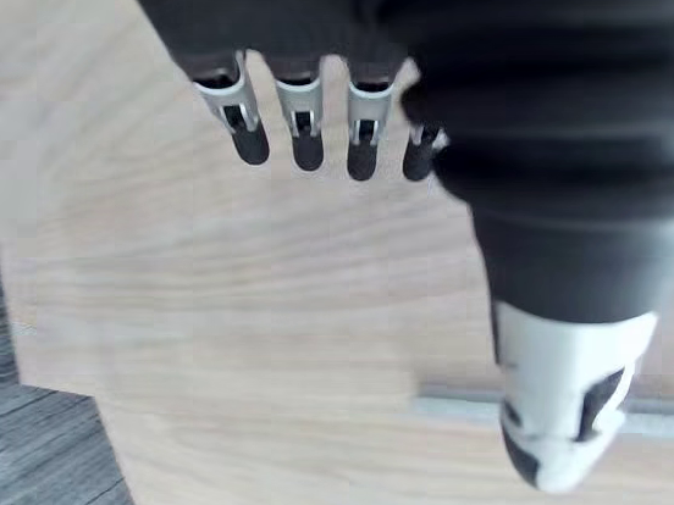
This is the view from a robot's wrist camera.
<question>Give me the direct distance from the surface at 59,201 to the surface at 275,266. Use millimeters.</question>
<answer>My estimate is 309 mm.</answer>
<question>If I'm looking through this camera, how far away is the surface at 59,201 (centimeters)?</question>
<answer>It's roughly 45.1 cm from the lens.</answer>
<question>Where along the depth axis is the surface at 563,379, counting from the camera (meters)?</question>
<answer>It's about 0.054 m away.</answer>
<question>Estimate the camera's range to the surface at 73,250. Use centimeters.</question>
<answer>It's 45.9 cm away.</answer>
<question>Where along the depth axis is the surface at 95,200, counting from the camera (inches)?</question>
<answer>The camera is 16.4 in from the surface at 95,200.</answer>
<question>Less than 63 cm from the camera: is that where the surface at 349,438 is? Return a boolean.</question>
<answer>true</answer>
